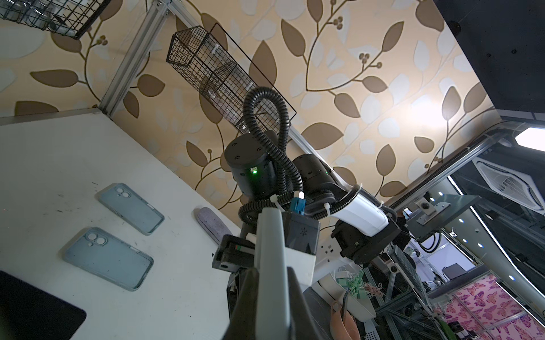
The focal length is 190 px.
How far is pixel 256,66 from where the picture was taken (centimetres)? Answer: Looks like 62.3 centimetres.
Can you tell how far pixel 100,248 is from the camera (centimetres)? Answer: 39.7 centimetres from the camera.
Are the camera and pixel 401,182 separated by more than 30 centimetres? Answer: yes
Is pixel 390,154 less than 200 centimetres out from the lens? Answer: yes
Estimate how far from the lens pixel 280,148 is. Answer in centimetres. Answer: Around 19.3 centimetres.
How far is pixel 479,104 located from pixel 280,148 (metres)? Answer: It comes to 0.825 metres.
